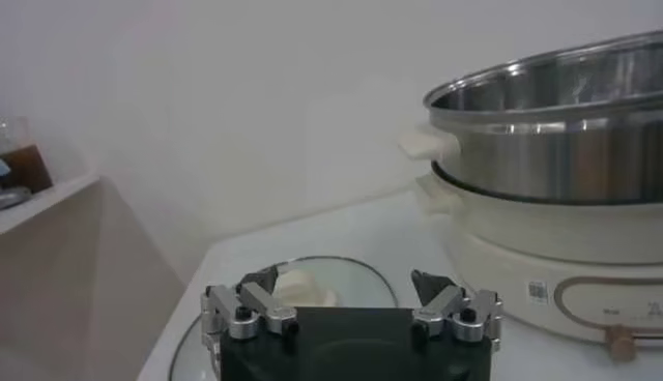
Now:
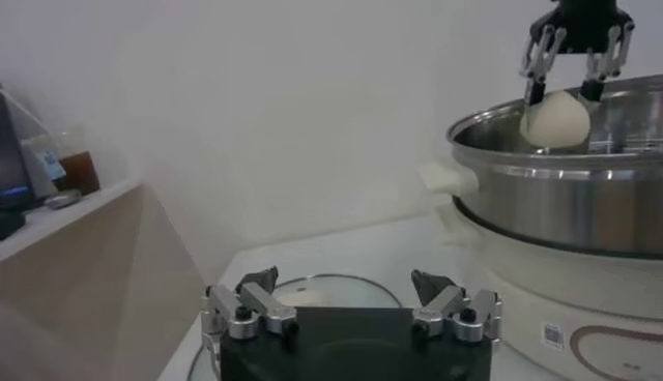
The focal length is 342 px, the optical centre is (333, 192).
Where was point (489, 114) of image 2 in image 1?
[463, 82]
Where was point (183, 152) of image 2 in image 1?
[145, 141]
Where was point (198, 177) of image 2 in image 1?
[163, 167]
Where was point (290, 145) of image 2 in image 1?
[259, 128]
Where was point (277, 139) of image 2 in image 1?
[245, 122]
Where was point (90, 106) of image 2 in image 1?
[33, 95]
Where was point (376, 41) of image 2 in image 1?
[342, 16]
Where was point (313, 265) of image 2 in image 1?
[295, 249]
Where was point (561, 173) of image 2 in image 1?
[539, 127]
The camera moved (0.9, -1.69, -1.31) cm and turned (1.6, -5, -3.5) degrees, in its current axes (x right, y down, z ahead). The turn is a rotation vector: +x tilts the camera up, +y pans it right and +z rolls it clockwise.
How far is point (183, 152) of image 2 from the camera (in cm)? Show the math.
In image 1: (145, 141)
Lens distortion: small
With the camera's turn undone = (145, 141) rotated by (-1.6, 5, 3.5) degrees = (186, 143)
Shift in y = 143 - 152 = -9 px, too small to triangulate
Depth ≈ 69.2 cm
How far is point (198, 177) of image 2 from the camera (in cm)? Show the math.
In image 1: (163, 167)
Lens distortion: small
With the camera's turn undone = (163, 167) rotated by (-1.6, 5, 3.5) degrees = (200, 168)
Shift in y = 168 - 177 = -9 px, too small to triangulate
Depth ≈ 70.8 cm
